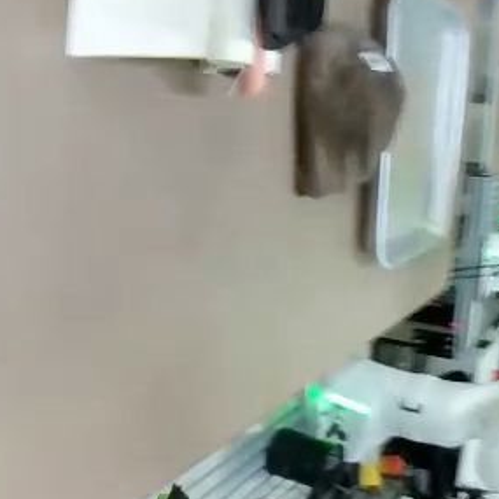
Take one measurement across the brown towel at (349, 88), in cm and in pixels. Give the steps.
Actual size ≈ 16.7 cm
Edges: (348, 190), (351, 29)
Size in the image = √((351 − 348)² + (190 − 29)²) = 161 px
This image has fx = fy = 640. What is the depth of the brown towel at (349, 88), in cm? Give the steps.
Distance from the camera = focal length × actual size ÷ size in the image = 640 × 16.7 ÷ 161 = 66.4 cm
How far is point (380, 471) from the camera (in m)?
1.234
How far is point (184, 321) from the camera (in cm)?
49.4
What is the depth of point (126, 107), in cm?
39.4
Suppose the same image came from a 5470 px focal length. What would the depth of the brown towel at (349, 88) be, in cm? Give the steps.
Distance from the camera = focal length × actual size ÷ size in the image = 5470 × 16.7 ÷ 161 = 567.4 cm
